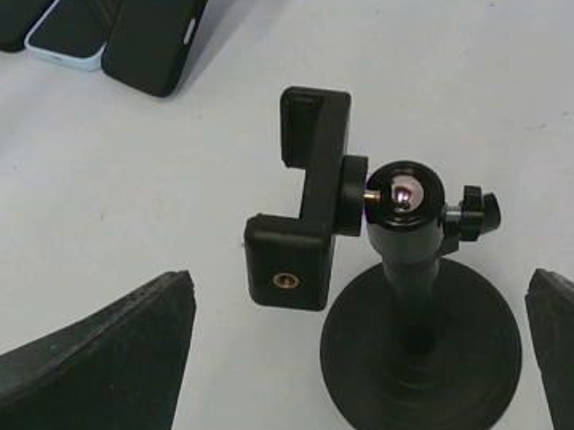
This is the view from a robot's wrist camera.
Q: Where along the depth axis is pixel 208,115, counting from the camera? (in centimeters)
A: 47
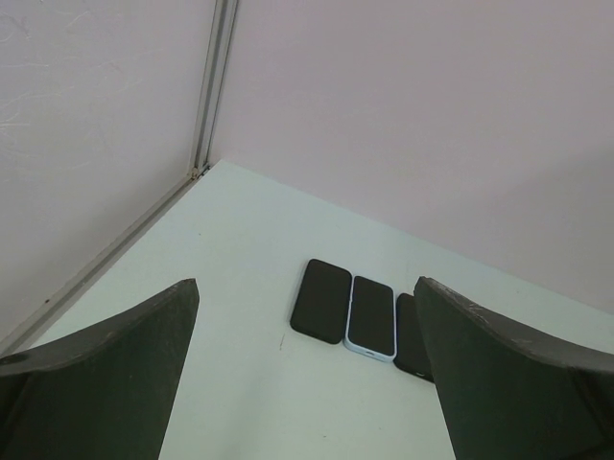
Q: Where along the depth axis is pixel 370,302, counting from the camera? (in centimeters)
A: 58
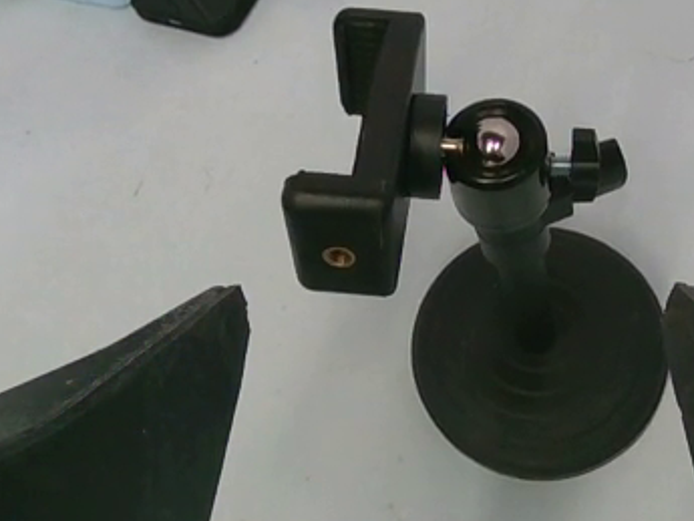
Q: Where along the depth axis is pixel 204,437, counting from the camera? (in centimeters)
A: 13
